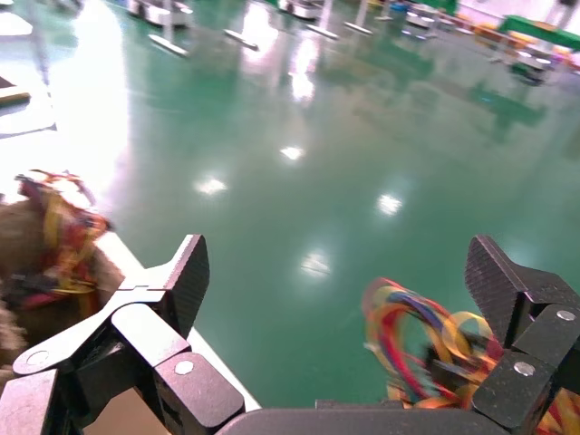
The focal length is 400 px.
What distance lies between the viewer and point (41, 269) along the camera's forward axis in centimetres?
50.9

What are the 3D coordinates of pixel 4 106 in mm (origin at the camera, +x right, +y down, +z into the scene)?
(-1126, -440, 1618)

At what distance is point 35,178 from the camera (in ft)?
1.62

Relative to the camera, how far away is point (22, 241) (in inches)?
19.14

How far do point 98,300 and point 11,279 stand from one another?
84 millimetres

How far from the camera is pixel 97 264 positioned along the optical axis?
42.7 centimetres

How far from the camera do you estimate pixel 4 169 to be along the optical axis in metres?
0.93

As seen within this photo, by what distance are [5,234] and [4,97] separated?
4.689ft

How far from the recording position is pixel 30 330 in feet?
1.42

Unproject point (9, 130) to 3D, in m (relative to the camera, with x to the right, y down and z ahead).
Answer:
(-1.038, -0.325, 1.514)

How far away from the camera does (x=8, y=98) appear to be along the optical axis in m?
1.59

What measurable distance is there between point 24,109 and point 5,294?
1582 mm

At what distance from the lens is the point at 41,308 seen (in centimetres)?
42.5

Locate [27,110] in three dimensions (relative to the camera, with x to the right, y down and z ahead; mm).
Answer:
(-1070, -439, 1666)

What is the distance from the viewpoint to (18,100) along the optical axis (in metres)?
1.62

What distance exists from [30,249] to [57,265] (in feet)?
0.19
